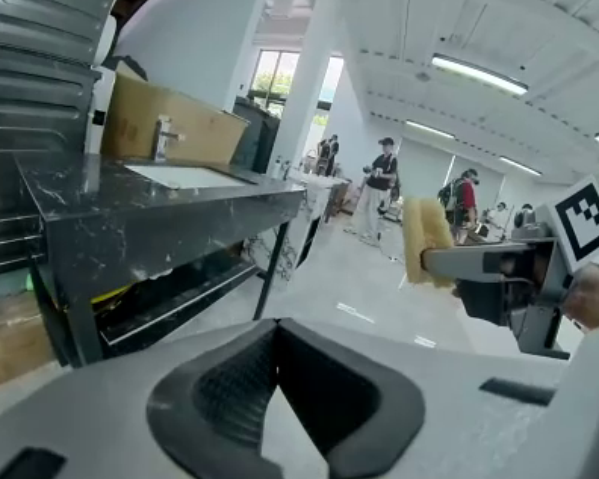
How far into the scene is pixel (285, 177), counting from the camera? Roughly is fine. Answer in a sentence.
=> Judging by eye, pixel (285, 177) is 1823 millimeters from the camera.
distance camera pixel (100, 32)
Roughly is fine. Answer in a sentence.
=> Pixel (100, 32) appears at a camera distance of 460 millimeters.
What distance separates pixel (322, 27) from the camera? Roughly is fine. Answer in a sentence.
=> In camera coordinates, pixel (322, 27) has a depth of 1667 millimeters.
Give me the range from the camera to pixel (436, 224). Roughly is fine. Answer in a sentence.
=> Pixel (436, 224) lies at roughly 219 millimeters from the camera.
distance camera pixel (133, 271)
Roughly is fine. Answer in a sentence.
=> In this image, the depth of pixel (133, 271) is roughly 370 millimeters.
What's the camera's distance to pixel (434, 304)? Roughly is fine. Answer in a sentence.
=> Pixel (434, 304) has a depth from the camera of 2494 millimeters.
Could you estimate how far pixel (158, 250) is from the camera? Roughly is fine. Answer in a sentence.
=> The estimated depth of pixel (158, 250) from the camera is 402 millimeters.
